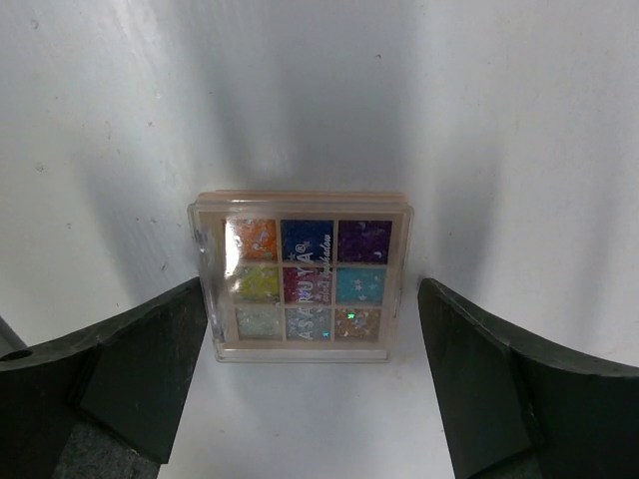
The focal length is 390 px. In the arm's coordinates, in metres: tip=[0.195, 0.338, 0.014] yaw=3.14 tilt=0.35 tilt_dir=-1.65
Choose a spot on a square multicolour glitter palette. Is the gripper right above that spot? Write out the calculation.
Square multicolour glitter palette: pixel (301, 268)
Spot straight below the gripper: (312, 286)
Offset right in the image ~ -0.004 m
Offset up in the image ~ 0.012 m
Image right, in the arm's axes = (cos(yaw), sin(yaw)) = (cos(3.14), sin(3.14)) = (-1.000, 0.002)
Image up, in the arm's axes = (-sin(yaw), cos(yaw)) = (-0.002, -1.000)
Move = offset right * image right + offset up * image up = -0.004 * (-1.000, 0.002) + 0.012 * (-0.002, -1.000) = (0.004, -0.012) m
New position = tip + move = (0.195, 0.338) + (0.004, -0.012) = (0.199, 0.326) m
Length of the move = sqrt(0.004**2 + (-0.012)**2) = 0.013 m
Lined up (within 0.02 m)? 0.013 < 0.02, so yes
